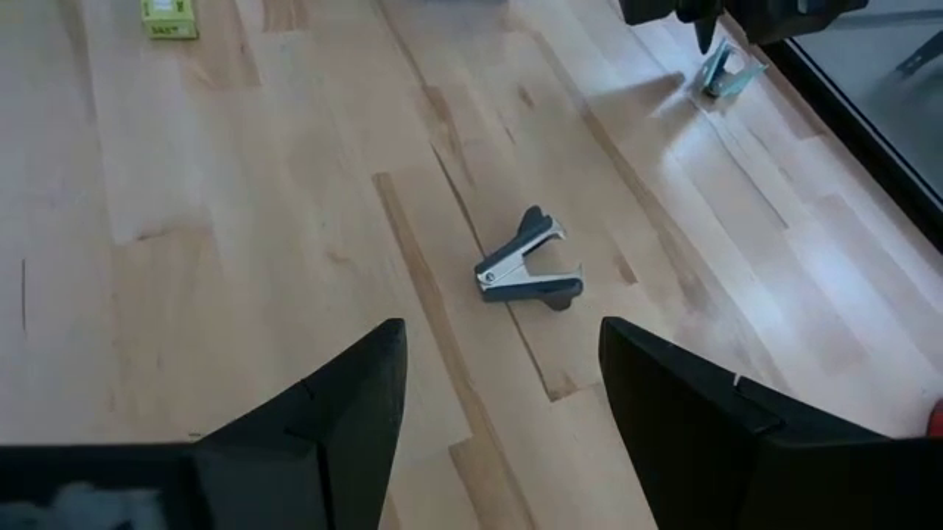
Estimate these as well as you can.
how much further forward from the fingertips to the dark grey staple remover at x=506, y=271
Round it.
Roughly 6 in.
